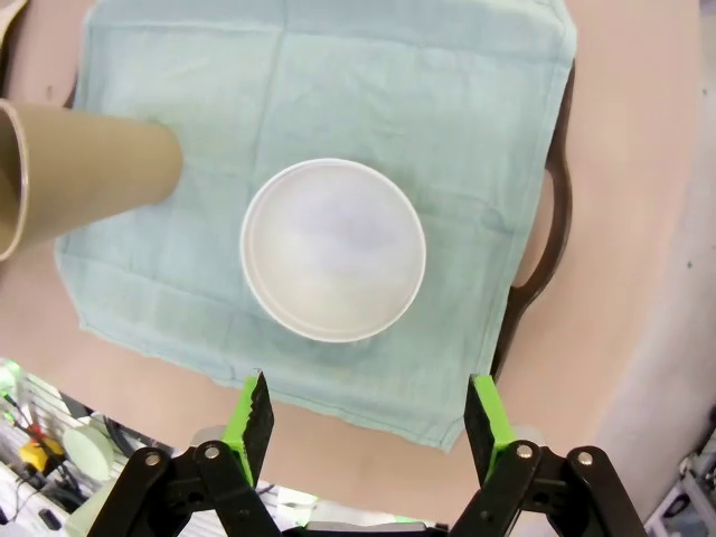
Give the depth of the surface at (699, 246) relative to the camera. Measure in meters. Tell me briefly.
The depth of the surface at (699, 246) is 1.052 meters.
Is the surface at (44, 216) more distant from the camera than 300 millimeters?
no
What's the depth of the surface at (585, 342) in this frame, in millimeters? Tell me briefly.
Along the camera's viewing axis, the surface at (585, 342) is 292 millimeters out.
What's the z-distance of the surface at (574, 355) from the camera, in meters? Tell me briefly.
The surface at (574, 355) has a depth from the camera of 0.296 meters.
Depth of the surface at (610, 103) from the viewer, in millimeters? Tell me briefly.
The distance from the camera to the surface at (610, 103) is 239 millimeters.
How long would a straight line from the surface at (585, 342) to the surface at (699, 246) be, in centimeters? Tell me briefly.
The surface at (585, 342) and the surface at (699, 246) sit about 126.2 centimeters from each other.
